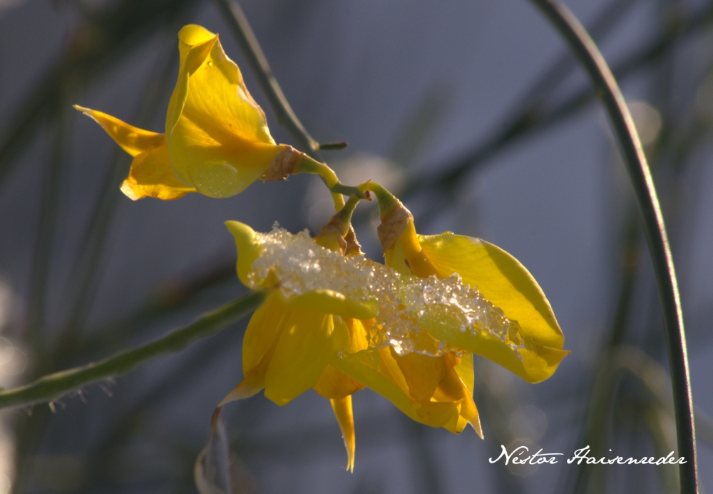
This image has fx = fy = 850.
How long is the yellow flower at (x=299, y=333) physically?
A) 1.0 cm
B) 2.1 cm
B)
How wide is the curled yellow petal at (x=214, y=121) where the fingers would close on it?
0.8 cm
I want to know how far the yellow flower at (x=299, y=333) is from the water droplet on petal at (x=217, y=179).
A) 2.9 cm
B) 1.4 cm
B)
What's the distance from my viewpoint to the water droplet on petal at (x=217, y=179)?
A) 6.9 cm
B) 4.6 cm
A)
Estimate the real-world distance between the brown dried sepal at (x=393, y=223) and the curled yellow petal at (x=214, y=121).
1.7 cm
